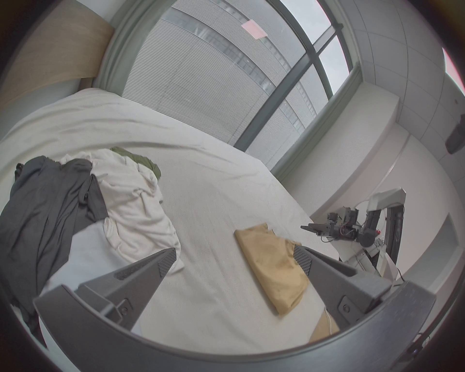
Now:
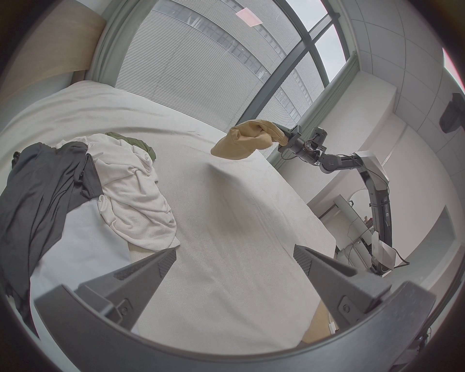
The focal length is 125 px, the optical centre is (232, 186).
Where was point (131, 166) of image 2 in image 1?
[136, 187]
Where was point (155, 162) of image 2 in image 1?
[160, 180]
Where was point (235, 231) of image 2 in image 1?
[238, 251]
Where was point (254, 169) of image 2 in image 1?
[258, 183]
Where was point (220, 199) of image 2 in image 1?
[224, 218]
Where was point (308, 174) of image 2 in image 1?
[312, 185]
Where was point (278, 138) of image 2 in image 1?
moved
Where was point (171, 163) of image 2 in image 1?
[176, 180]
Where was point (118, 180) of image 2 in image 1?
[123, 203]
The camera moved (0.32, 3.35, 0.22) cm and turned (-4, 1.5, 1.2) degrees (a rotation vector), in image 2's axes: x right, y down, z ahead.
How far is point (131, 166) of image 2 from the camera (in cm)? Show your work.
In image 1: (136, 187)
Lens distortion: too large to triangulate
Depth: about 20.8 cm
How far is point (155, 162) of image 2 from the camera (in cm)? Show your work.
In image 1: (160, 180)
Lens distortion: too large to triangulate
Depth: about 33.4 cm
